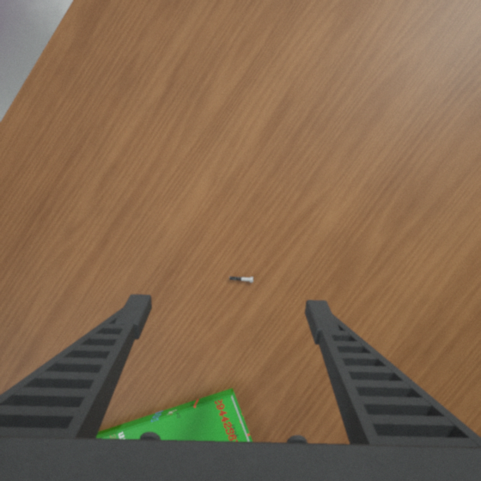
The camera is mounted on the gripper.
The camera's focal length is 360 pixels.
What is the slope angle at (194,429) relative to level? about 0°
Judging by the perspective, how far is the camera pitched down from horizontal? about 82°
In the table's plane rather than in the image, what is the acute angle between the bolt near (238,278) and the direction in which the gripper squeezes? about 1°
